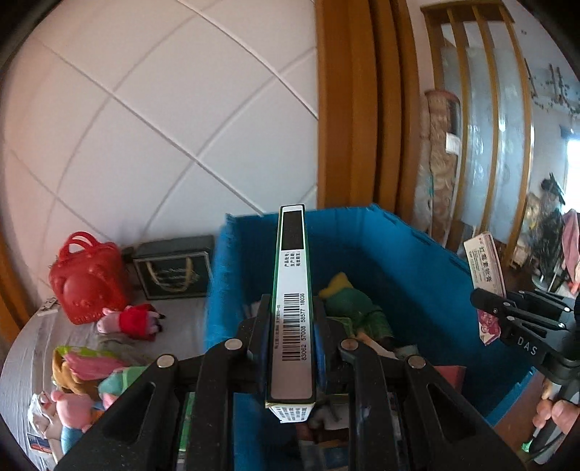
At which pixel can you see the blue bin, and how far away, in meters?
[398,253], 0.479 meters

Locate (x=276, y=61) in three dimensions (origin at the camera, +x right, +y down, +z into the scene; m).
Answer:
(-0.041, -0.656, 0.612)

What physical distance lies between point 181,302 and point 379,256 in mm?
604

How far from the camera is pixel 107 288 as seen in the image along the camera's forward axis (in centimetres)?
48.5

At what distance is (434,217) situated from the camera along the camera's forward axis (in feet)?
3.287

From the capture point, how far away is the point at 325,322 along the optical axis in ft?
0.299

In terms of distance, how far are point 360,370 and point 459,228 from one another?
5.121 ft

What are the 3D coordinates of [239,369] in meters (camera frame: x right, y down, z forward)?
(-0.017, 0.045, 0.068)

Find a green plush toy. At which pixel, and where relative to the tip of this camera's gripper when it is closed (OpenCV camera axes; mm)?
(347,296), offset (146, 98, 388)

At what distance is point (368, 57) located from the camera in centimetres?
58.2

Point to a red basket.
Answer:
(86,279)

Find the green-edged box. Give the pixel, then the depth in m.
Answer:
(291,290), 0.113 m

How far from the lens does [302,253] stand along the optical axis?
13.4 centimetres

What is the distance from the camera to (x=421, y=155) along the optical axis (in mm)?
889

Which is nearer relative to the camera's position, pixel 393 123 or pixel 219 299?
pixel 219 299

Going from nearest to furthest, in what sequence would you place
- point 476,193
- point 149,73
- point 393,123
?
1. point 149,73
2. point 393,123
3. point 476,193

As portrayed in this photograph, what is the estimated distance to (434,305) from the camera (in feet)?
1.200

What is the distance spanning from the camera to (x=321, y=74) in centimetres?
62.2

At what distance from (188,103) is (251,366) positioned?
77.0cm

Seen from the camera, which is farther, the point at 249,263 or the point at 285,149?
the point at 285,149

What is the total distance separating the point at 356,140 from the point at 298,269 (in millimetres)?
760
